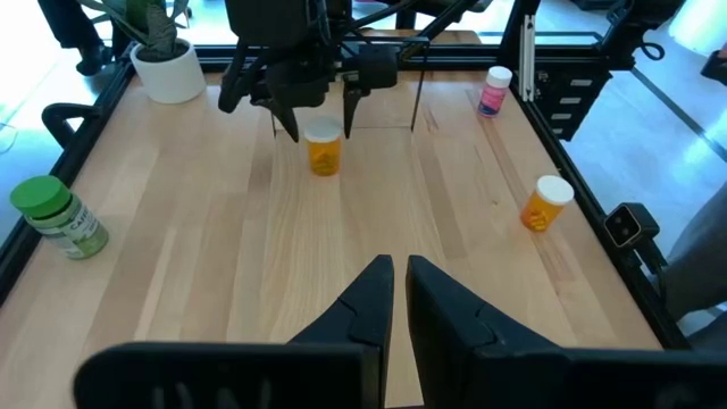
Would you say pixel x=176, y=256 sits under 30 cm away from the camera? No.
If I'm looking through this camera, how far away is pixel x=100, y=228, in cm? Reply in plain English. Judging by eye, pixel x=100, y=228 is 43.7 cm from the camera.
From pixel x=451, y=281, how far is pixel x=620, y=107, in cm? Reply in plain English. From pixel x=451, y=281 to pixel x=620, y=107 it is 263.2 cm.
